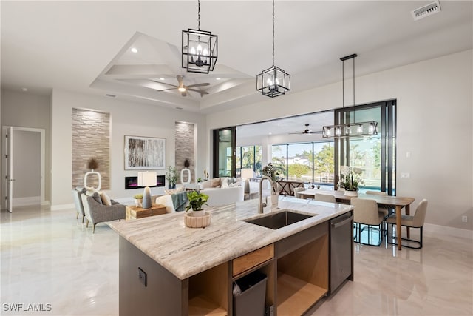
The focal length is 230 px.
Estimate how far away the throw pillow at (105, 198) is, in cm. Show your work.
Endpoints: (101, 190), (109, 205)
Actual size: about 34.5 cm
Apparent size = sqrt((109 - 101)^2 + (205 - 190)^2) = 17 px
Depth = focal length * actual size / apparent size = 230 * 34.5 / 17 = 466.8 cm
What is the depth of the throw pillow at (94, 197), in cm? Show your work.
Endpoints: (85, 191), (102, 203)
Actual size: about 40.5 cm
Apparent size = sqrt((102 - 85)^2 + (203 - 191)^2) = 21 px
Depth = focal length * actual size / apparent size = 230 * 40.5 / 21 = 443.6 cm
